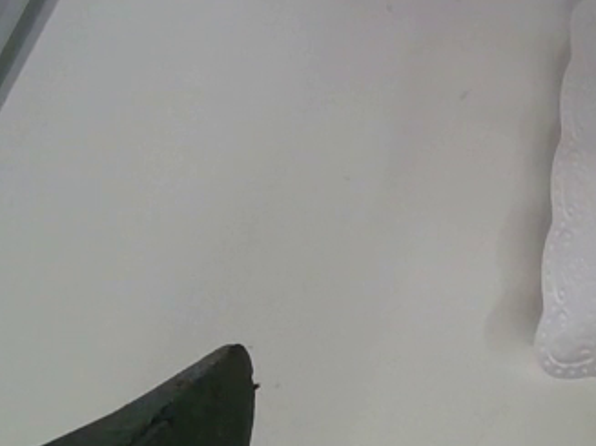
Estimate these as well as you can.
> Check whether the distance from the camera to pixel (591, 66) is below 99 cm.
yes
> Range to pixel (143, 233)? Tell me briefly.
About 46 cm from the camera.
> Q: distance between pixel (585, 110) and pixel (591, 66)? Tell me briefly.
I get 3 cm.
> depth from camera for pixel (99, 179)
Tell me briefly.
It's roughly 46 cm from the lens.
> Depth of pixel (580, 244) from the viewer? Tell me briefly.
I'd estimate 45 cm.
> How far is it from pixel (369, 115) over to pixel (347, 137)? Tell me briefly.
They're about 2 cm apart.
> how far is it pixel (580, 244) to pixel (99, 179)
Tell me briefly.
~28 cm
